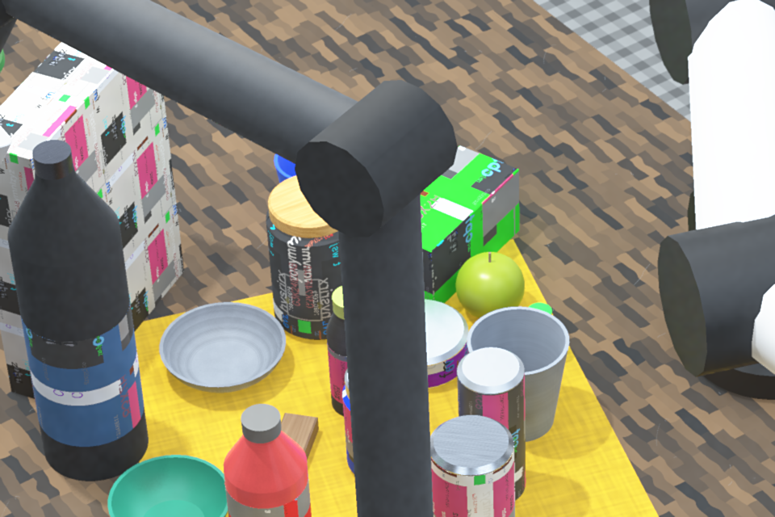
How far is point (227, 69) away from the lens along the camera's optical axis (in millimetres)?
1563

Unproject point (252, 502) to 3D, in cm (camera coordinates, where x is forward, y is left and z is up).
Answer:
(206.1, 10.3, -18.7)

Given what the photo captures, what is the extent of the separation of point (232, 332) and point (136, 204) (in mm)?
144

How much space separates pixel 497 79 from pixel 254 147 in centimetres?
25.3

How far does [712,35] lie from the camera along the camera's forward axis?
7.057ft

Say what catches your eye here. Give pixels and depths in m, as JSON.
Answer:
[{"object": "bottle", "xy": [77, 322], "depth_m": 2.118}]

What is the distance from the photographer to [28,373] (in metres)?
2.29

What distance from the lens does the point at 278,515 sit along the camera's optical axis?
2.07 metres

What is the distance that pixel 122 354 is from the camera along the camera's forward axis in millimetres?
2165

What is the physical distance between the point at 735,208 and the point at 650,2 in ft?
0.99

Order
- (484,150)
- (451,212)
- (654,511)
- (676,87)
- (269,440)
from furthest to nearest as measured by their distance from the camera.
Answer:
(676,87) > (484,150) > (451,212) > (654,511) > (269,440)

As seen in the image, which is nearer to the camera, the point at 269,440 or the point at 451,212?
the point at 269,440

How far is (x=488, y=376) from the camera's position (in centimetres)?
211.1

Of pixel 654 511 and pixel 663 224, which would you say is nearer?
pixel 654 511

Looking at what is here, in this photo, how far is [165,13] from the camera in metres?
1.62

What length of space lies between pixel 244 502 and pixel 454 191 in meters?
0.44

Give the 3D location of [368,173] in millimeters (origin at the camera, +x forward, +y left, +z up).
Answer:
(1462, 10, 46)

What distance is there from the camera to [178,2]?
9.042 ft
